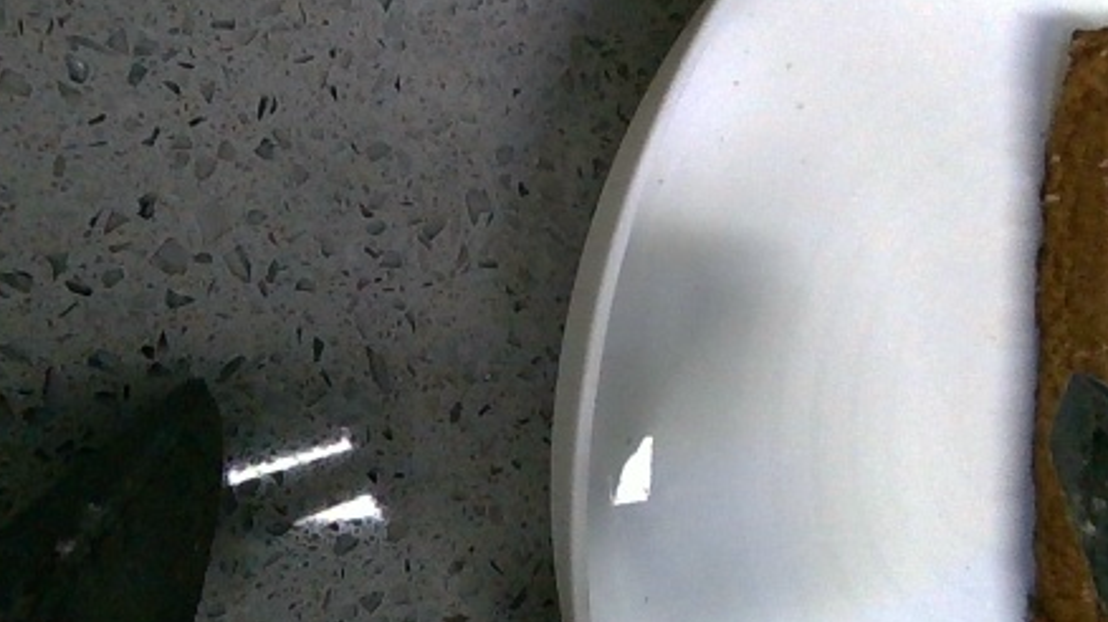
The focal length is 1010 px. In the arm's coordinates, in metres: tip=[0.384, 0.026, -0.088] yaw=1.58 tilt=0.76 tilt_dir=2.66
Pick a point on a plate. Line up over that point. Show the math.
Plate: at (790, 504)
Where the gripper would land: (550, 401)
Error right in the image ≈ 0.036 m
Error up in the image ≈ -0.013 m
Image right, in the arm's axes = (cos(yaw), sin(yaw)) = (cos(1.58), sin(1.58)) = (-0.009, 1.000)
Image up, in the arm's axes = (-sin(yaw), cos(yaw)) = (-1.000, -0.009)
Move = error right · image right + error up · image up = 0.036 · (-0.009, 1.000) + (-0.013) · (-1.000, -0.009) = (0.013, 0.036) m
Goal = tip + move = (0.384, 0.026) + (0.013, 0.036) = (0.397, 0.062) m
Distance to move = √(0.013² + 0.036²) = 0.038 m
Lined up before moving (within 0.02 m)? 0.038 ≥ 0.02, so no
